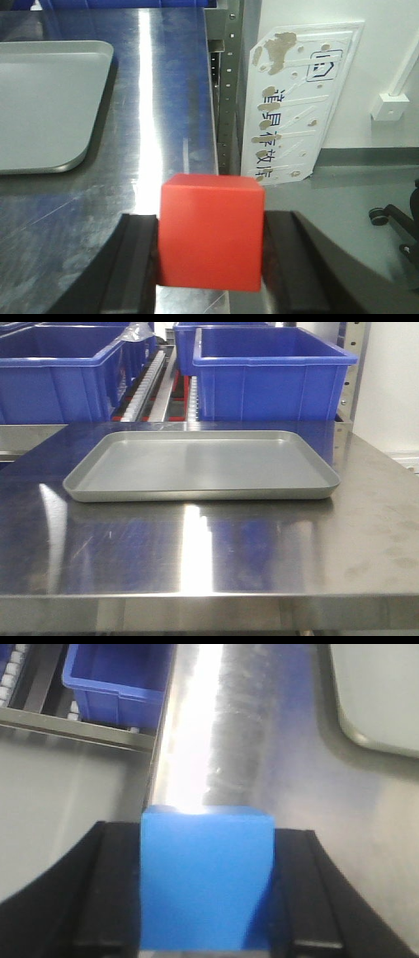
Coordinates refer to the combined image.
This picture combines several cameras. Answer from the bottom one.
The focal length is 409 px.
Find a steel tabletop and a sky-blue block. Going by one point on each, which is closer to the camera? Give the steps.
Steel tabletop: pixel (270, 712), depth ≈ 31.7 cm
Sky-blue block: pixel (208, 877), depth ≈ 10.3 cm
Depths: 10.3 < 31.7
Closer to the camera: sky-blue block
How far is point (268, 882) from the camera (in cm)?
10.4
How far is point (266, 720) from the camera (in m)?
0.311
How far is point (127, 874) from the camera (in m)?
0.092
